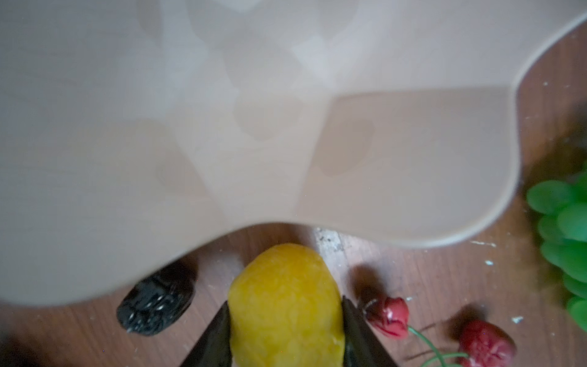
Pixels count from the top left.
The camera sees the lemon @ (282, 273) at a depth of 8 cm.
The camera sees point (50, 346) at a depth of 12 cm.
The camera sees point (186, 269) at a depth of 11 cm.
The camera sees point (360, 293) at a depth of 13 cm.
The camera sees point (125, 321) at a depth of 9 cm.
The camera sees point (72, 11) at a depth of 7 cm.
